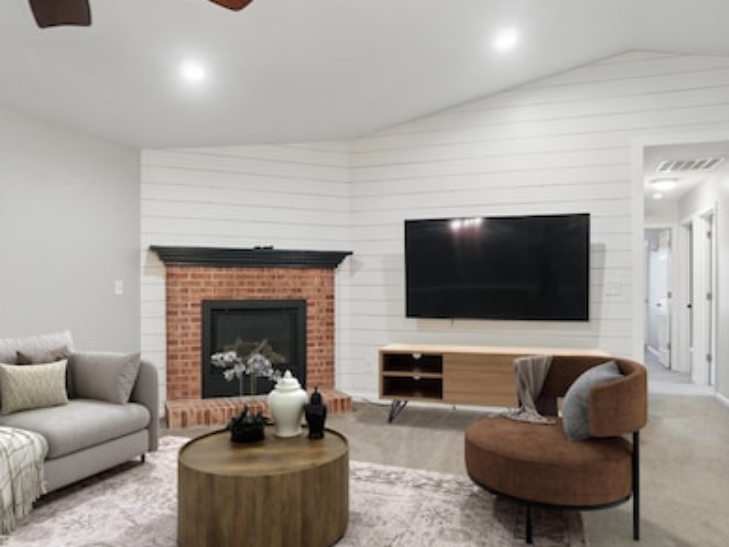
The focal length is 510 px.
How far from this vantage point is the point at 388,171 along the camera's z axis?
16.6 feet

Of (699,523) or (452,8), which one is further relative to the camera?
(452,8)

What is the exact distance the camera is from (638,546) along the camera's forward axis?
88.0 inches

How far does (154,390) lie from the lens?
3333mm

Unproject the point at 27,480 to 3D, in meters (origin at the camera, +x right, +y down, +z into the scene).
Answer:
(-1.65, 1.01, 2.45)

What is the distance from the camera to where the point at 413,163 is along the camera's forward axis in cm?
496

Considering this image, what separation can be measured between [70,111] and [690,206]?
7.04m

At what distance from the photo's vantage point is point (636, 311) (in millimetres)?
4257

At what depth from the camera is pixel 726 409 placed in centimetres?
469

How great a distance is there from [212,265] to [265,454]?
109 inches

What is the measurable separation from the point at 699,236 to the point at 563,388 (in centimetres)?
450

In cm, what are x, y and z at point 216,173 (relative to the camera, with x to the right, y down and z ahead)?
(-142, -96, 490)

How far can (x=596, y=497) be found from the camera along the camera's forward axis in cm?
216

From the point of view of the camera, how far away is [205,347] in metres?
4.68

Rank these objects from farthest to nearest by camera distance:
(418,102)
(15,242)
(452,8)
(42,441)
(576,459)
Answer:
(418,102) > (15,242) > (452,8) > (42,441) > (576,459)

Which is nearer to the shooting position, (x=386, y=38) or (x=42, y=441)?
(x=42, y=441)

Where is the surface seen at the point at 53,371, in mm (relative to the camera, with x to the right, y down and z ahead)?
(-1897, 604, 3085)

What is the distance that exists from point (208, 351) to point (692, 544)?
384 centimetres

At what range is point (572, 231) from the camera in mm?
4253

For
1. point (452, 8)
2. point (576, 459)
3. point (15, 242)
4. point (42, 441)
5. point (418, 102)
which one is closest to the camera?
point (576, 459)

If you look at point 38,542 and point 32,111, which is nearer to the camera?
point 38,542

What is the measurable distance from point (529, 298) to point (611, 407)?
7.20ft

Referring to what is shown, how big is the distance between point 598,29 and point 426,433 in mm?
3373
